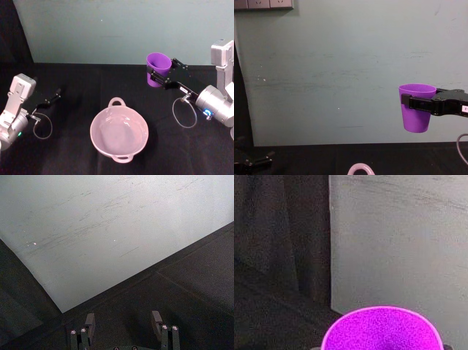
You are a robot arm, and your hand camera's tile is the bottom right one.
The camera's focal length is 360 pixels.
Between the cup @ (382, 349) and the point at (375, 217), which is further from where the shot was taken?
the point at (375, 217)

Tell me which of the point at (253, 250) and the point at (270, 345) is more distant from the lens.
the point at (253, 250)

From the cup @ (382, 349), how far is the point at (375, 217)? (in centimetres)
73 centimetres

